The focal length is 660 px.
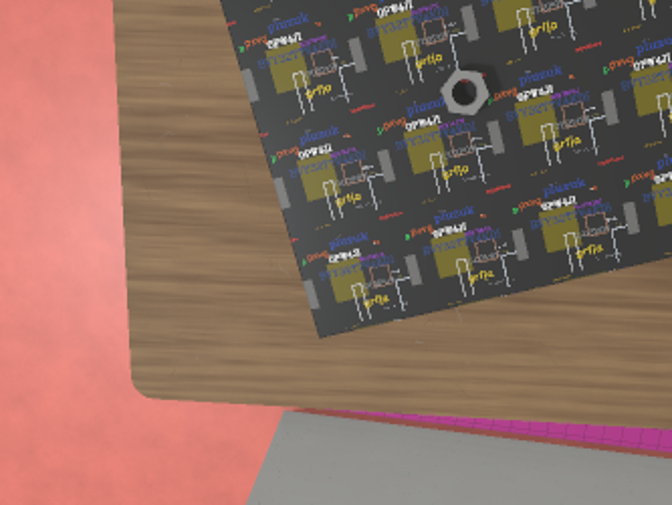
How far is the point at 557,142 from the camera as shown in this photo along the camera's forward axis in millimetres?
311

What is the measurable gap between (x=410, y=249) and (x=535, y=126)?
85 millimetres

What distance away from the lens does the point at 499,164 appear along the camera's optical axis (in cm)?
31.7

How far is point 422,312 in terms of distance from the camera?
0.338 meters

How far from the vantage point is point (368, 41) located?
31.0 centimetres

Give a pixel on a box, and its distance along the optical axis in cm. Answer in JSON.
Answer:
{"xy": [545, 51], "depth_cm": 30.2}

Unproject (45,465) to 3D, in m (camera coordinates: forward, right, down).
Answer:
(1.146, -0.486, 0.356)

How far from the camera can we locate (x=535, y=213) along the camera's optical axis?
0.320 m

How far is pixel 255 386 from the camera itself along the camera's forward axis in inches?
15.37

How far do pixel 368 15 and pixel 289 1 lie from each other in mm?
38

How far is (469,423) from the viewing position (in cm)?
38.1

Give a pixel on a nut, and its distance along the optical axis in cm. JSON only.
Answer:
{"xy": [479, 91], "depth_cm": 30.0}

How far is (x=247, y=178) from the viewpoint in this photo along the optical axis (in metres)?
0.362

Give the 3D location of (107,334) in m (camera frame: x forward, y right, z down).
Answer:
(1.077, -0.362, 0.129)
